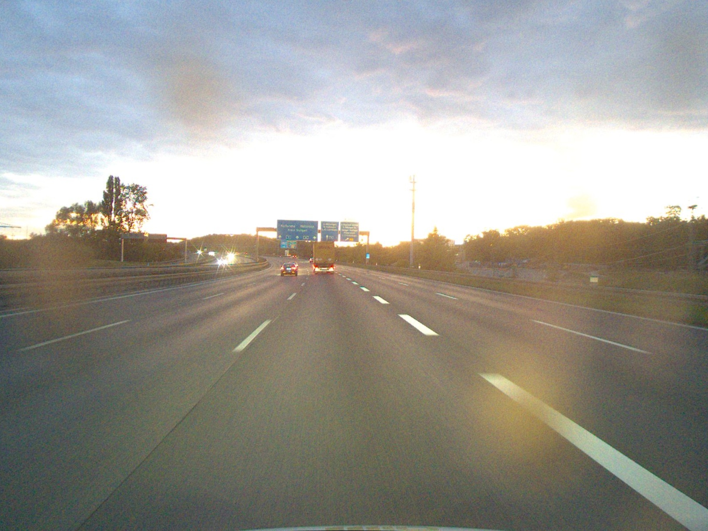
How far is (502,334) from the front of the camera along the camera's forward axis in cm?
1514

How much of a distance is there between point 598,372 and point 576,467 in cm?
501

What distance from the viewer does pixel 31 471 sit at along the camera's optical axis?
515 cm

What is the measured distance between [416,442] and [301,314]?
581 inches

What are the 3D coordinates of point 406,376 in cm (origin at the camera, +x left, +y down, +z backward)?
(-70, 142, -960)

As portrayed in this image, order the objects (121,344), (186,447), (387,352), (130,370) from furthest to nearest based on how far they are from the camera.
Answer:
(121,344) → (387,352) → (130,370) → (186,447)

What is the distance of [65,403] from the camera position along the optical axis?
7702 millimetres

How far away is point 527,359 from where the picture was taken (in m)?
11.3

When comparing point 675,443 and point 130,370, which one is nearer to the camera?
point 675,443

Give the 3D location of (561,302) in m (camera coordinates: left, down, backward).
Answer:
(-7.86, 1.34, -27.17)

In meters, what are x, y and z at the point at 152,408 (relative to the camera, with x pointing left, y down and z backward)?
(2.08, 1.41, -7.36)

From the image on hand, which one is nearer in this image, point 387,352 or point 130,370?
point 130,370

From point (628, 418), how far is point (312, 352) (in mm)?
5938

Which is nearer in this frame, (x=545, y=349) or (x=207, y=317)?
(x=545, y=349)

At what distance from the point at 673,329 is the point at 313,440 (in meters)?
12.8

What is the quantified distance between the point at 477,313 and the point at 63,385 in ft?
48.0

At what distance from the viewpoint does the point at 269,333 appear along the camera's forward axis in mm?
15246

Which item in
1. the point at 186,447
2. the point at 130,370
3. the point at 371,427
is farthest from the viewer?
the point at 130,370

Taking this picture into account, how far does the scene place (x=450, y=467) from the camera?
5.38m

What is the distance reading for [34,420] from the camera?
6822 millimetres

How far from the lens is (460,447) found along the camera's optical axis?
5905mm

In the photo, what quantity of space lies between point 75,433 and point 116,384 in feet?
8.70

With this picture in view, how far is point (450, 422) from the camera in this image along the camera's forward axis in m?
6.89
